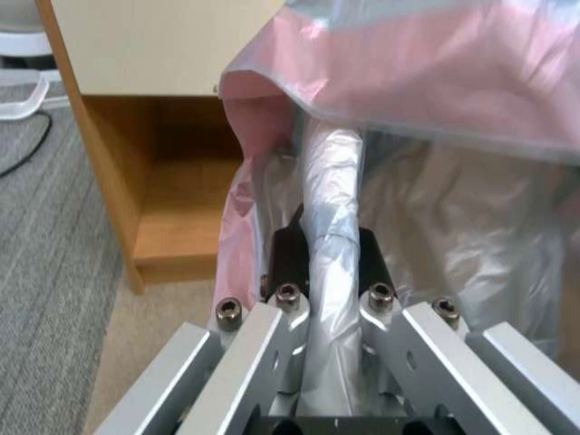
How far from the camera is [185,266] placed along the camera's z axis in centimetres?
49.2

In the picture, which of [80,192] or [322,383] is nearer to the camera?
[322,383]

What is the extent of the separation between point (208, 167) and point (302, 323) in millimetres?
541

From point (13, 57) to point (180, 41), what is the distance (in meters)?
0.828

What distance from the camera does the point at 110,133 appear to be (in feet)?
1.261

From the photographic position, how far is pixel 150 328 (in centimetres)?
46.4

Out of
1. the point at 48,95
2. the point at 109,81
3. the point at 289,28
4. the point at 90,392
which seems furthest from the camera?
the point at 48,95

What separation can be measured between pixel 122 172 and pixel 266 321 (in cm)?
41.9

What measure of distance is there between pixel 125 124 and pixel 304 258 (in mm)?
429

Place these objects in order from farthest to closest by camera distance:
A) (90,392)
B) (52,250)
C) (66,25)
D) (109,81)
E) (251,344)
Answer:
(52,250) → (90,392) → (109,81) → (66,25) → (251,344)

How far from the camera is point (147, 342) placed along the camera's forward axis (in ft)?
1.481

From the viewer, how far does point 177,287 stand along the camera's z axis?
0.508 meters

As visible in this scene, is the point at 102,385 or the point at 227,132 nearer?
the point at 102,385

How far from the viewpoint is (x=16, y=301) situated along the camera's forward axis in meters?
0.470

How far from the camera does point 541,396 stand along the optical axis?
6.6cm

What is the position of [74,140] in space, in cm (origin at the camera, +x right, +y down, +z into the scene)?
(-52.7, -13.9, 71.0)

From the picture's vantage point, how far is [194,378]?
7.9 cm

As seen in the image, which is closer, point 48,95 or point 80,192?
point 80,192

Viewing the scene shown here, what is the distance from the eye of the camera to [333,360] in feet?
0.297

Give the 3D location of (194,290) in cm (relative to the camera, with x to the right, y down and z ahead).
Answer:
(-16.5, 9.6, 50.7)

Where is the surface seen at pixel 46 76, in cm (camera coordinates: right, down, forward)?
(-69.0, -29.7, 82.3)

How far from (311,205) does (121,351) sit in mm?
448
